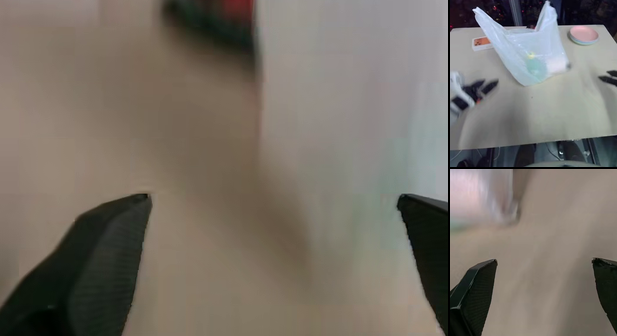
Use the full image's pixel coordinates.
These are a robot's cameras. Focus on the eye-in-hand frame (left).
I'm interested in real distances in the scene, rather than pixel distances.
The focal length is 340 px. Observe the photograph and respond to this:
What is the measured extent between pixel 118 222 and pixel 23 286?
0.072 feet

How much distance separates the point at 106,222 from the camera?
0.073 metres

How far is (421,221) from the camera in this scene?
8.6cm

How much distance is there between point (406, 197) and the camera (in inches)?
3.86

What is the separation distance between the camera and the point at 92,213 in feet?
0.254

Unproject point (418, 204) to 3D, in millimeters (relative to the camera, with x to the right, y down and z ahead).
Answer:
(52, 10, 87)

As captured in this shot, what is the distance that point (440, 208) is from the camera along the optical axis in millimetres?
78

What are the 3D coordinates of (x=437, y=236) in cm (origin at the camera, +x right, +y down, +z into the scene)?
(5.2, 1.7, 7.9)

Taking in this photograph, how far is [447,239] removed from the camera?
0.075 m

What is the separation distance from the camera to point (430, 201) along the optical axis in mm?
85

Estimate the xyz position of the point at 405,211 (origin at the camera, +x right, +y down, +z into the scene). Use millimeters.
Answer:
(52, 12, 94)

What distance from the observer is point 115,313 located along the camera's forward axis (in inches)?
2.84

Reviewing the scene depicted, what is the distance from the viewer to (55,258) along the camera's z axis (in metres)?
0.063
